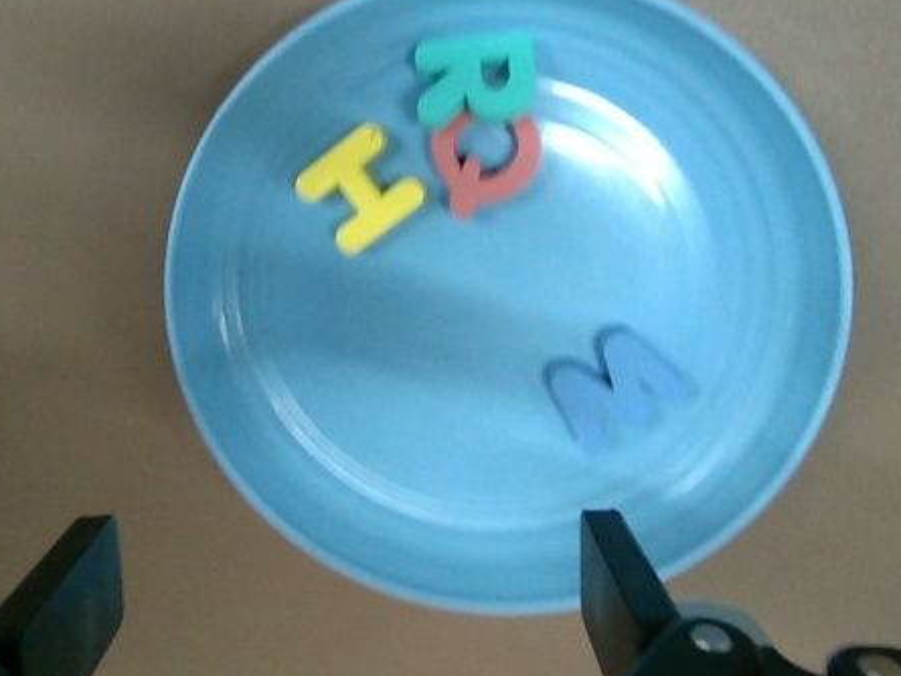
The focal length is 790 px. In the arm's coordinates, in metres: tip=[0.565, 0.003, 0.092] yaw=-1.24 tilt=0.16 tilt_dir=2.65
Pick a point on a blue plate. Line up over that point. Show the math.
Blue plate: pixel (373, 397)
Where the gripper would land: (397, 367)
Gap right in the picture ≈ -0.008 m
Gap up in the picture ≈ -0.010 m
Picture right, in the arm's axes = (cos(yaw), sin(yaw)) = (cos(-1.24), sin(-1.24)) = (0.325, -0.946)
Picture up, in the arm's axes = (-sin(yaw), cos(yaw)) = (0.946, 0.325)
Move = gap right · picture right + gap up · picture up = -0.008 · (0.325, -0.946) + (-0.010) · (0.946, 0.325) = (-0.012, 0.004) m
Target = tip + move = (0.565, 0.003) + (-0.012, 0.004) = (0.553, 0.007) m
Distance to move = √((-0.012)² + 0.004²) = 0.013 m
Lined up before moving (within 0.02 m)? 0.013 < 0.02, so yes
